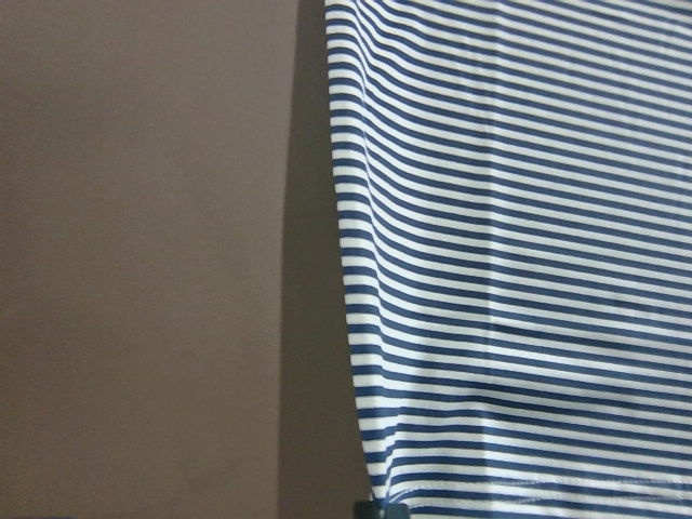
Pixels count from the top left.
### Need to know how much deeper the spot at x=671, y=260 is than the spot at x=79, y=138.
About 35 millimetres.

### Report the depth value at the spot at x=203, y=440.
About 188 millimetres.

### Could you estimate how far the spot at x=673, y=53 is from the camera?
About 238 millimetres.

